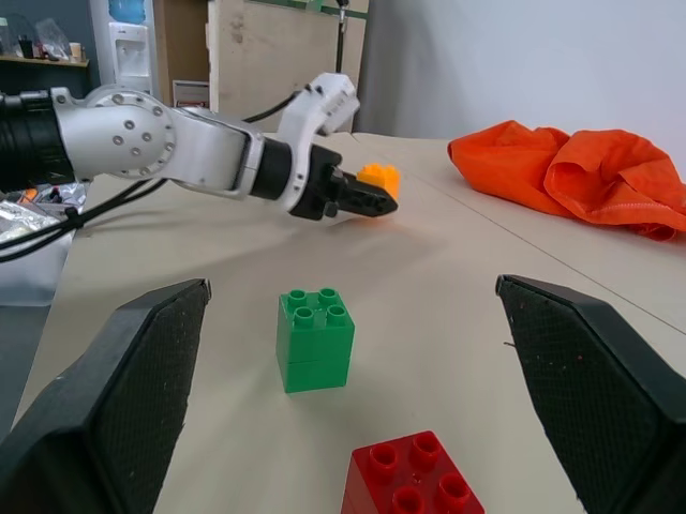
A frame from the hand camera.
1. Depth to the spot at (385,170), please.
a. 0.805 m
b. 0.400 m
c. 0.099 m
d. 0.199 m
b.
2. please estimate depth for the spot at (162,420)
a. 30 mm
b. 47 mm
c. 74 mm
c.
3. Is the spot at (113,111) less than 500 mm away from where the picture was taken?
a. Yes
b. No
a.
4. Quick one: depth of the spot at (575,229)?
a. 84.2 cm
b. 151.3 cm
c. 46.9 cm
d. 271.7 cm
c.
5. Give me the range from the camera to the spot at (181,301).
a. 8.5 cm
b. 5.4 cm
a.
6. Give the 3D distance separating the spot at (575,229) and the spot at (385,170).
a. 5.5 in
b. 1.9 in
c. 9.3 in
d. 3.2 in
c.
